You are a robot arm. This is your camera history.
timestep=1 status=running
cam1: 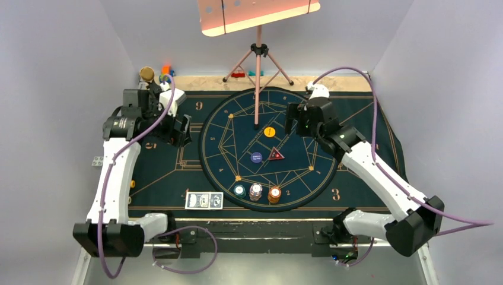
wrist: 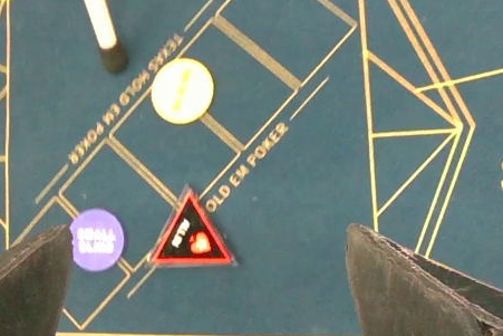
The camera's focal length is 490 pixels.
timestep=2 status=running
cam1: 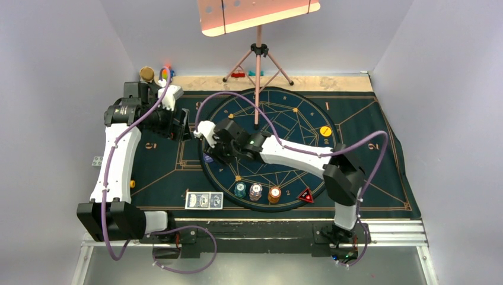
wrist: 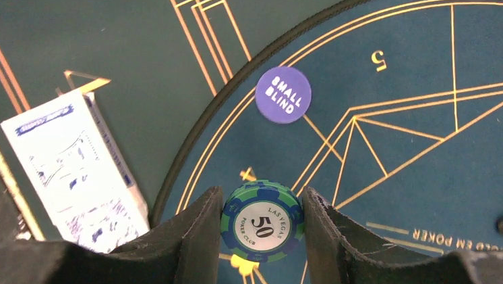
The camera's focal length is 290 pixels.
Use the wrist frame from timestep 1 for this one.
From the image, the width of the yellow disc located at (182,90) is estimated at 5.2cm.
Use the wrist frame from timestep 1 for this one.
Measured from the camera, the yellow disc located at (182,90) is 37.5cm away.
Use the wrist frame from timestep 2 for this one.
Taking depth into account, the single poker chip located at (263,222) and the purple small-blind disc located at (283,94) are 16.9cm apart.
